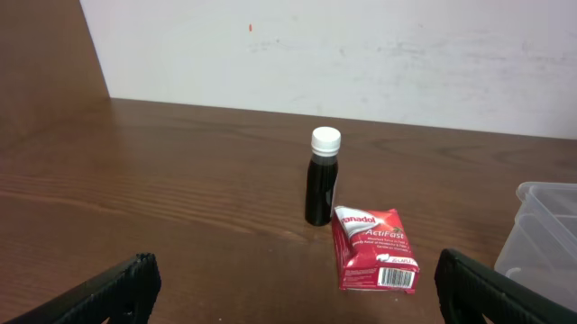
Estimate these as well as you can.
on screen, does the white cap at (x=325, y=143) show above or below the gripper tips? Above.
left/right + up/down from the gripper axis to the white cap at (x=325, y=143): Right 3.6 cm and down 4.1 cm.
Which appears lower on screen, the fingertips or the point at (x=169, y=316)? The point at (x=169, y=316).
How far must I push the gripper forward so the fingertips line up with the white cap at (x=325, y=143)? 20.4 cm.
